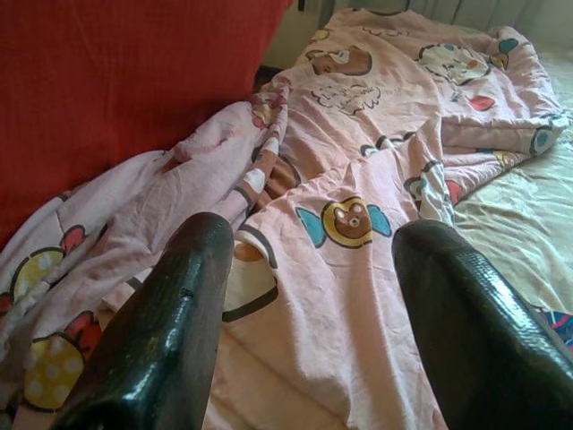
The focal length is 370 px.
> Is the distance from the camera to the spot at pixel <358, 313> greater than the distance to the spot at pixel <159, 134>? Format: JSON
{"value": false}
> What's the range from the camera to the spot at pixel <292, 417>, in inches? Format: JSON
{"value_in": 12.9}
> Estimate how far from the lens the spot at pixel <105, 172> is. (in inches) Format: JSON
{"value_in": 18.9}
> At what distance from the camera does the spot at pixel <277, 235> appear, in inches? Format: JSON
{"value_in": 15.0}
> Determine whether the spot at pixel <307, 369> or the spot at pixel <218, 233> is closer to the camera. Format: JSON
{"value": "spot at pixel <218, 233>"}
